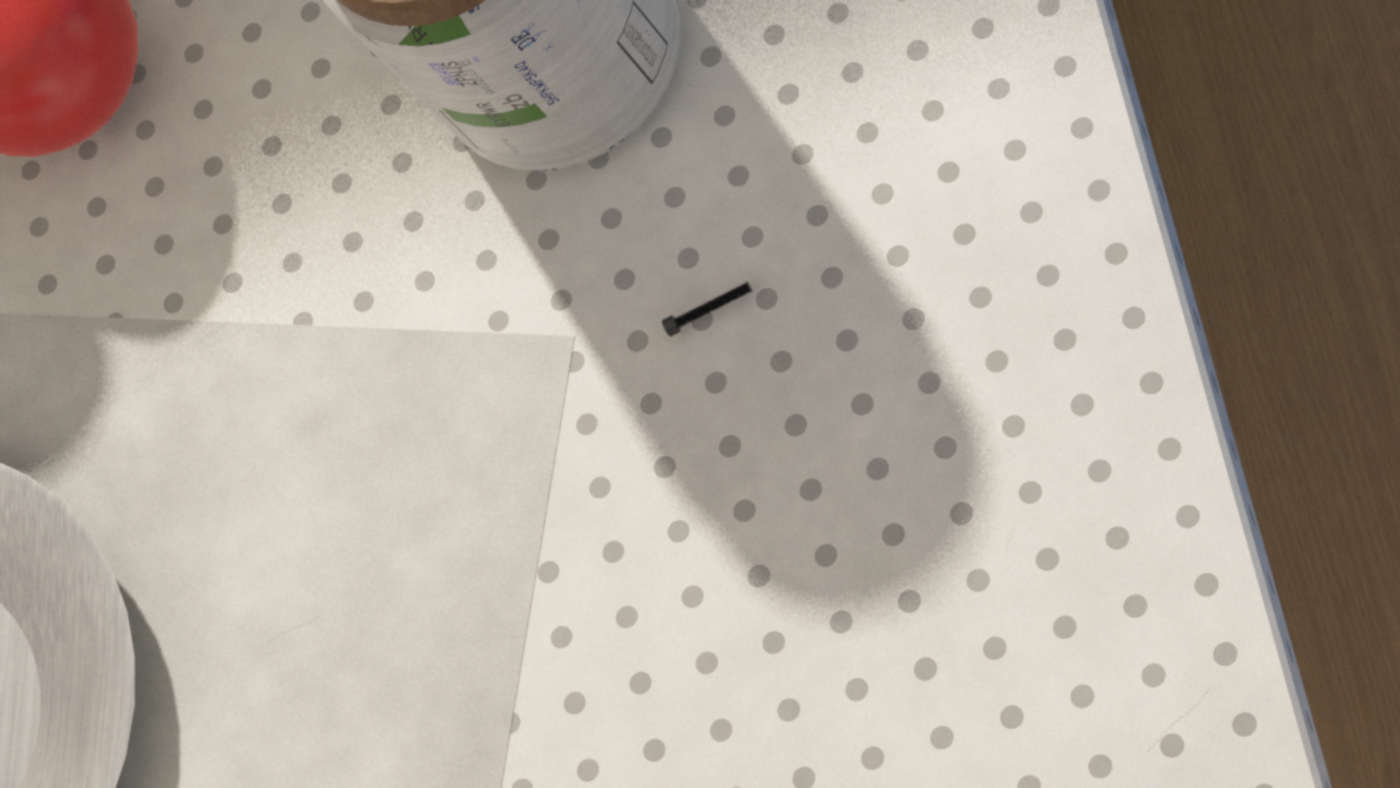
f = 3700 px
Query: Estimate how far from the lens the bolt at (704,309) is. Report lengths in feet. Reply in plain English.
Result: The bolt at (704,309) is at a depth of 3.9 ft.
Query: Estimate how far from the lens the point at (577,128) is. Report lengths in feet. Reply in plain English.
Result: The point at (577,128) is at a depth of 3.9 ft.
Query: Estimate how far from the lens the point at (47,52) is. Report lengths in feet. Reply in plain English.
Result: The point at (47,52) is at a depth of 4.0 ft.
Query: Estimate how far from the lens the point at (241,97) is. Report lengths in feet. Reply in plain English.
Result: The point at (241,97) is at a depth of 4.1 ft.
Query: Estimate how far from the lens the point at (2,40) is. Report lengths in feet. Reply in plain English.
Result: The point at (2,40) is at a depth of 4.0 ft.
